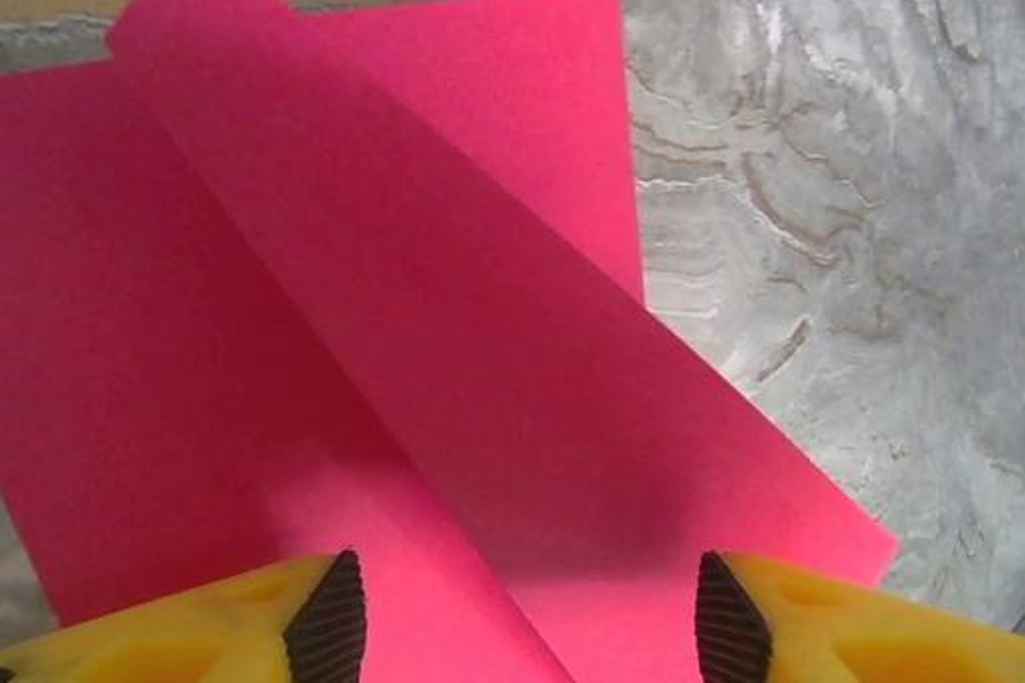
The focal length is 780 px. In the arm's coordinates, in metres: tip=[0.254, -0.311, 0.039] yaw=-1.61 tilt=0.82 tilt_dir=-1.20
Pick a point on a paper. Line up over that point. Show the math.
Paper: at (125, 285)
Going straight down, the gripper lands at: (491, 576)
Error right in the image ≈ -0.036 m
Error up in the image ≈ 0.039 m
Image right, in the arm's axes = (cos(yaw), sin(yaw)) = (cos(-1.61), sin(-1.61)) = (-0.039, -0.999)
Image up, in the arm's axes = (-sin(yaw), cos(yaw)) = (0.999, -0.039)
Move = error right × image right + error up × image up = -0.036 × (-0.039, -0.999) + 0.039 × (0.999, -0.039) = (0.040, 0.034) m
New position = tip + move = (0.254, -0.311) + (0.040, 0.034) = (0.294, -0.277) m
Distance to move = √(0.040² + 0.034²) = 0.052 m
Already lined up (within 0.02 m)? 0.052 ≥ 0.02, so no
